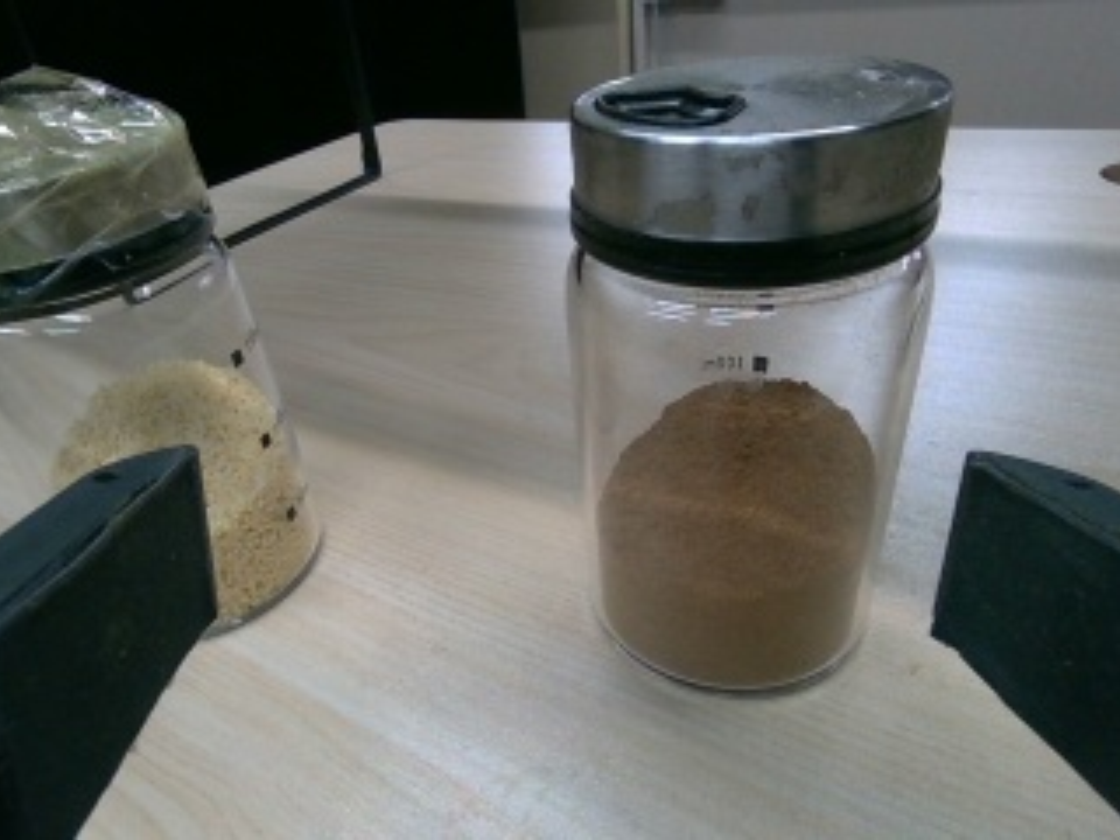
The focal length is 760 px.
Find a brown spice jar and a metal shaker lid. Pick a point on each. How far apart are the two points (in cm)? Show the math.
Brown spice jar: at (740, 491), depth ≈ 12.3 cm
Metal shaker lid: at (754, 162), depth ≈ 9.6 cm
Offset in the image plane ≈ 4.5 cm
Depth offset = 12.3 - 9.6 = 2.7 cm
Distance = √(offset in the image plane² + depth offset²) = √(4.5² + 2.7²) = 5.2 cm
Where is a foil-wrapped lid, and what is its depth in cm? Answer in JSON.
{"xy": [71, 180], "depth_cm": 13.0}
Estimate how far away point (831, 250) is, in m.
0.10
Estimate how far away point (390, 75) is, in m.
1.20
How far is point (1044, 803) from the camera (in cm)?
12.7
